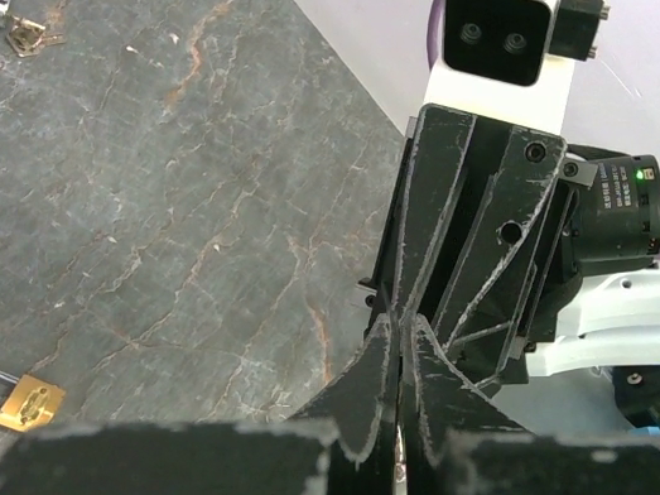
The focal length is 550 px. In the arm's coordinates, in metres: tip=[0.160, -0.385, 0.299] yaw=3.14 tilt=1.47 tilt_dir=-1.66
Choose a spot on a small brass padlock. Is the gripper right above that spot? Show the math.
Small brass padlock: at (32, 405)
Spot straight below the gripper: (104, 476)
Error right in the picture ≈ -0.051 m
Error up in the picture ≈ 0.031 m
Picture right, in the arm's axes = (cos(yaw), sin(yaw)) = (cos(3.14), sin(3.14)) = (-1.000, 0.002)
Picture up, in the arm's axes = (-sin(yaw), cos(yaw)) = (-0.002, -1.000)
Move = error right × picture right + error up × picture up = -0.051 × (-1.000, 0.002) + 0.031 × (-0.002, -1.000) = (0.051, -0.031) m
Goal = tip + move = (0.160, -0.385) + (0.051, -0.031) = (0.211, -0.416) m
Length of the move = √(0.051² + (-0.031)²) = 0.060 m
Lined up (within 0.02 m)? 0.060 ≥ 0.02, so no
